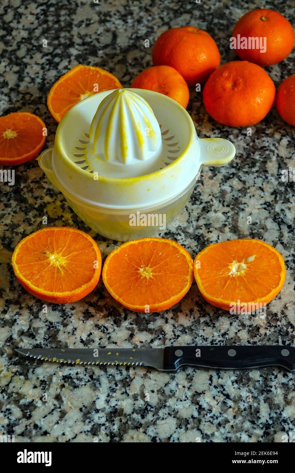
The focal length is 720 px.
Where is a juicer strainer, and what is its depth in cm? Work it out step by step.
Location: (132, 169)
Endpoints: (39, 158), (232, 144)
Apparent span = √((232 - 39)² + (158 - 144)²) = 194 px
Physical span ≈ 15.4 cm
Depth = focal length × physical span / apparent span = 720 × 15.4 / 194 = 57.2 cm
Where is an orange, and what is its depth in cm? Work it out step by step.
Location: (239, 272)
Endpoints: (195, 275), (284, 270)
Apparent span = √((284 - 195)² + (275 - 270)²) = 89 px
Physical span ≈ 7.2 cm
Depth = focal length × physical span / apparent span = 720 × 7.2 / 89 = 58.2 cm
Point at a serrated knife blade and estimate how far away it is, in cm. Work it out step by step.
Location: (101, 356)
Endpoints: (17, 351), (163, 358)
Apparent span = √((163 - 17)² + (358 - 351)²) = 146 px
Physical span ≈ 11.3 cm
Depth = focal length × physical span / apparent span = 720 × 11.3 / 146 = 55.7 cm
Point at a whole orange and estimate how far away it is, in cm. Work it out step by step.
Location: (238, 93)
Endpoints: (203, 100), (274, 87)
Apparent span = √((274 - 203)² + (100 - 87)²) = 72 px
Physical span ≈ 6.7 cm
Depth = focal length × physical span / apparent span = 720 × 6.7 / 72 = 67.0 cm
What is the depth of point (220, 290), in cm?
56.6
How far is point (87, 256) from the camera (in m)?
0.582
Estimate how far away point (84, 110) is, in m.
0.595
